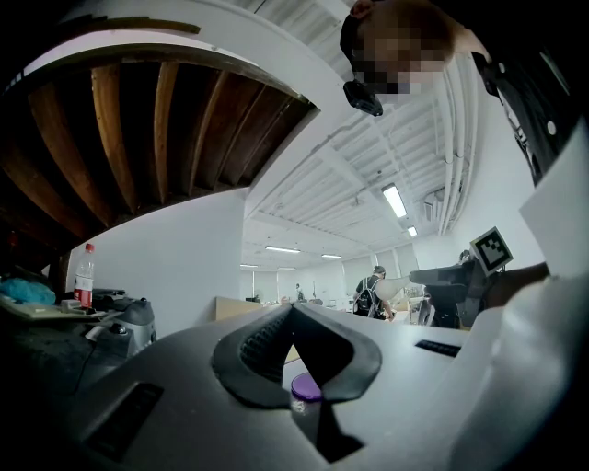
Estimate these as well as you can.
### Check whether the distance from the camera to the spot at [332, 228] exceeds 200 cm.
yes

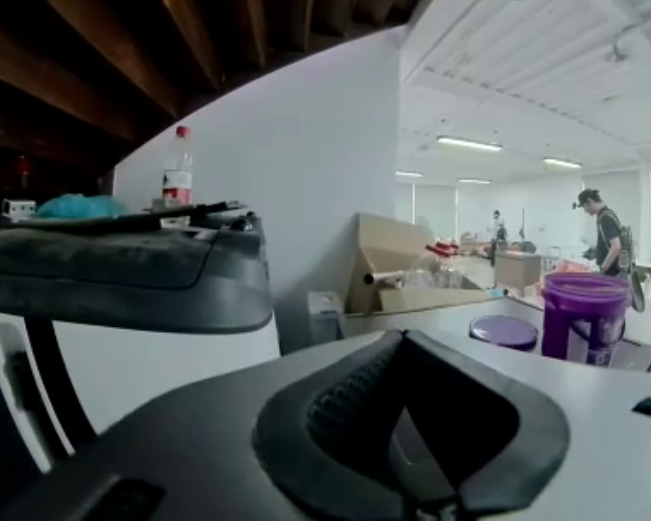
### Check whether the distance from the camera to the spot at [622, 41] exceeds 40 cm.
yes

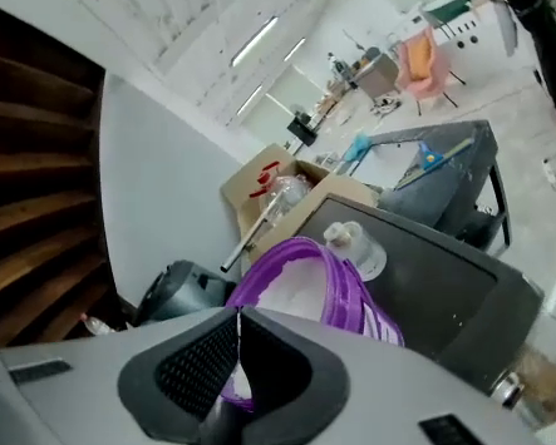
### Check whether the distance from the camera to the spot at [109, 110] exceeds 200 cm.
no

